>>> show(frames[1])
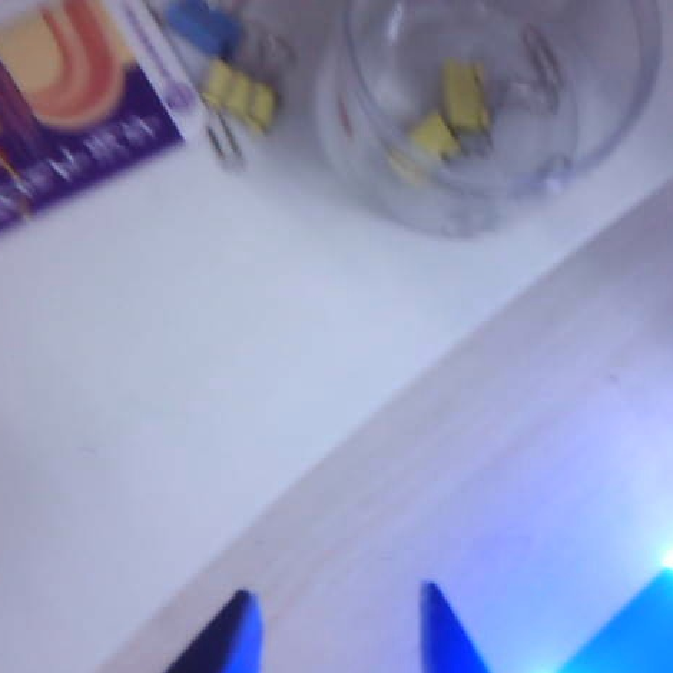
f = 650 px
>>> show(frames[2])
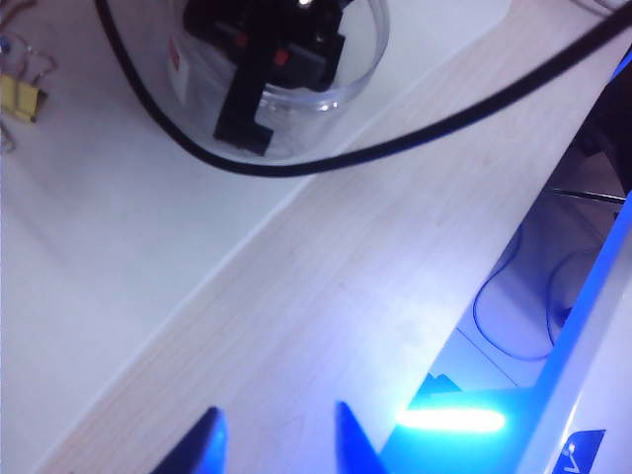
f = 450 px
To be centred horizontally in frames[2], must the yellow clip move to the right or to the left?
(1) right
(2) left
1
